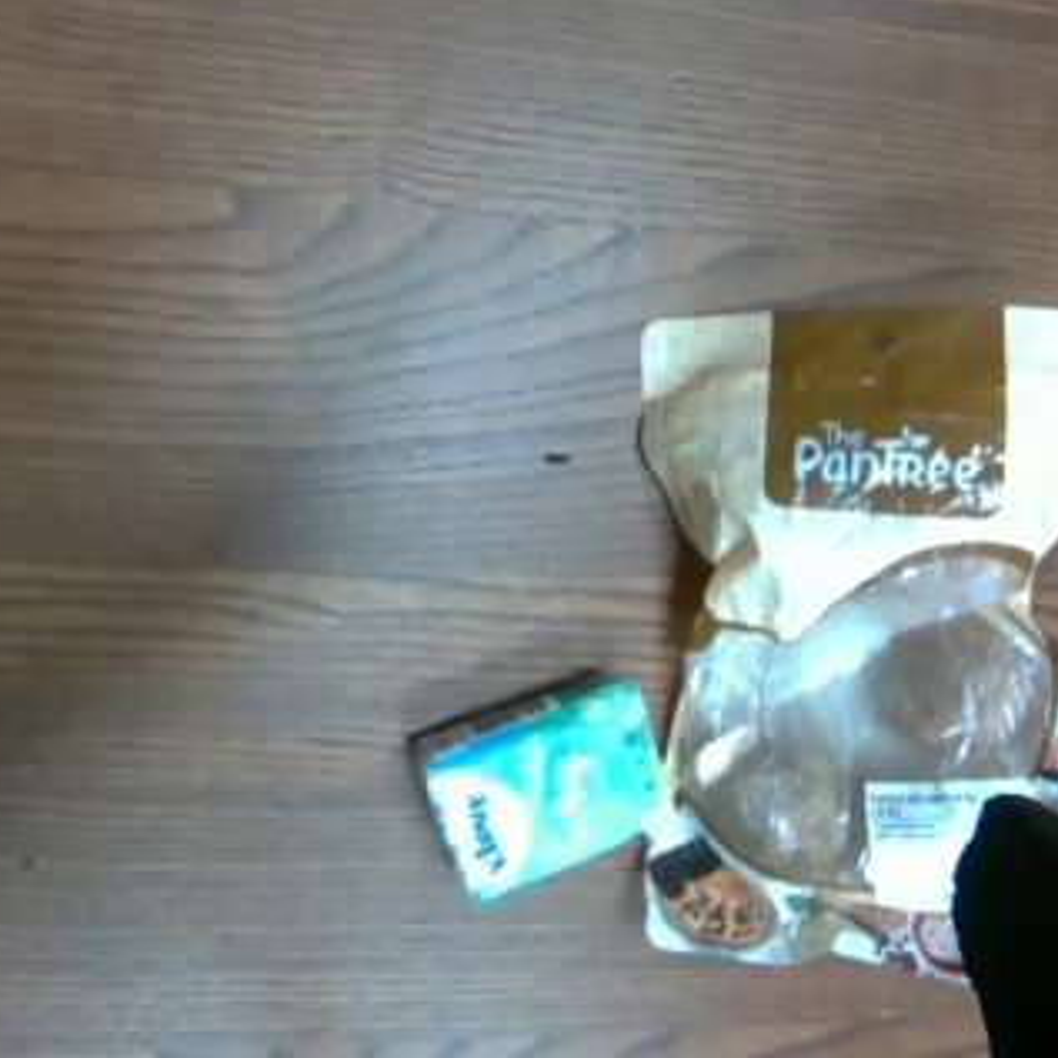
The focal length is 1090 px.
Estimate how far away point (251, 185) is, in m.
0.35
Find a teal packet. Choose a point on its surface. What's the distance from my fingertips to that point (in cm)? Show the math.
Where the fingertips would meet: at (424, 845), depth ≈ 9.5 cm
Teal packet: at (542, 772), depth ≈ 34.7 cm
Forward = object depth - fingertip depth = 34.7 - 9.5 = 25.2 cm
Right of the fingertips ≈ 3.5 cm
Down from the fingertips ≈ 6.6 cm
Straight-line distance = √(forward² + right² + down²) = √(25.2² + 3.5² + 6.6²) = 26.3 cm
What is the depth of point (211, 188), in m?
0.35
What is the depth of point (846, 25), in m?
0.38
